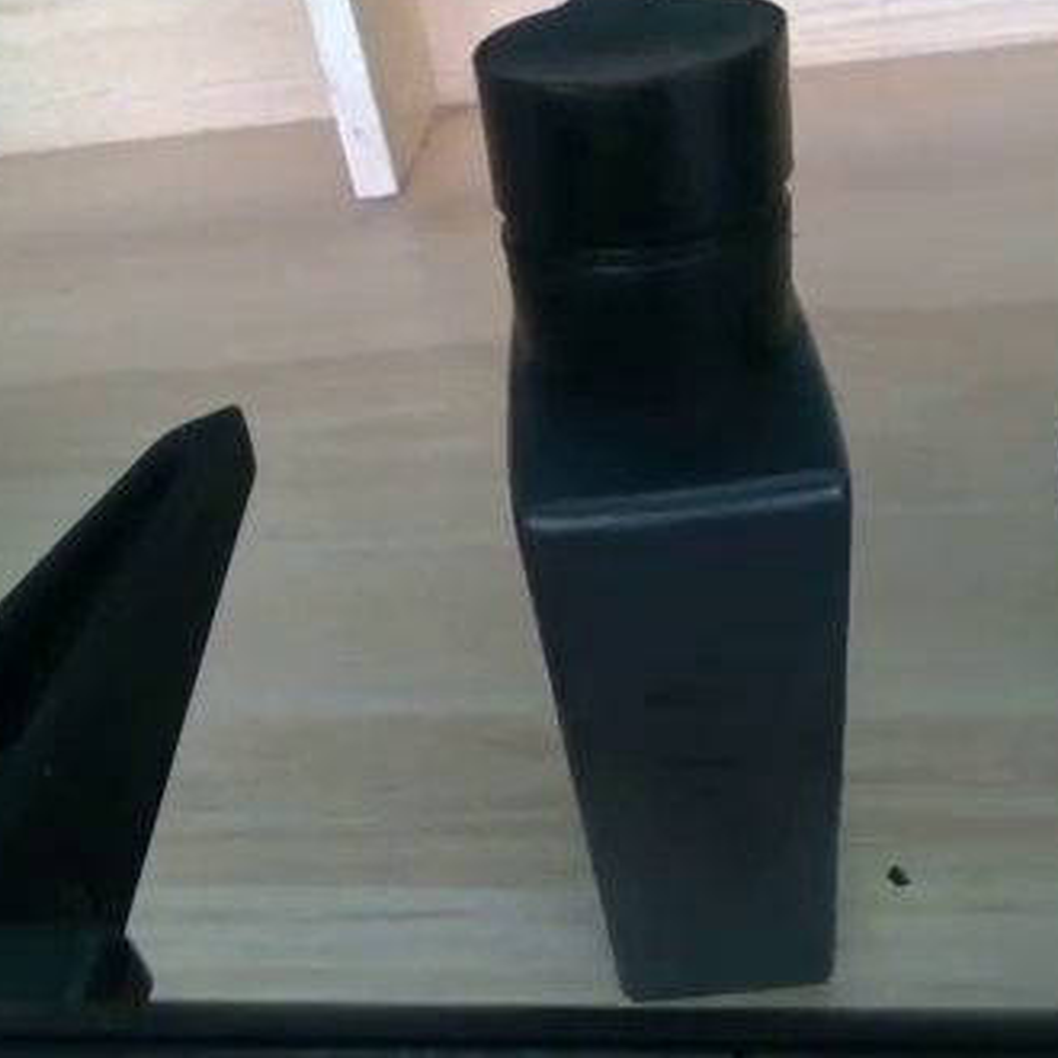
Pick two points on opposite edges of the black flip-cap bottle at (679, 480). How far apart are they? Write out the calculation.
True size ≈ 3.3 cm
Edge pixels: (510, 501), (845, 460)
Size in the image = √((845 − 510)² + (501 − 460)²) = 337 px
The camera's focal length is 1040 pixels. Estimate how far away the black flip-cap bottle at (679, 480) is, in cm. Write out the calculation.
Distance = focal length × true size / size in the image = 1040 × 3.3 / 337 = 10.2 cm
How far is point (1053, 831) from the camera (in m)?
0.19
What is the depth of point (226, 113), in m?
0.52
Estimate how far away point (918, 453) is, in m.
0.28
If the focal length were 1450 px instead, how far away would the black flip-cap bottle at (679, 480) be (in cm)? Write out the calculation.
Distance = focal length × true size / size in the image = 1450 × 3.3 / 337 = 14.2 cm
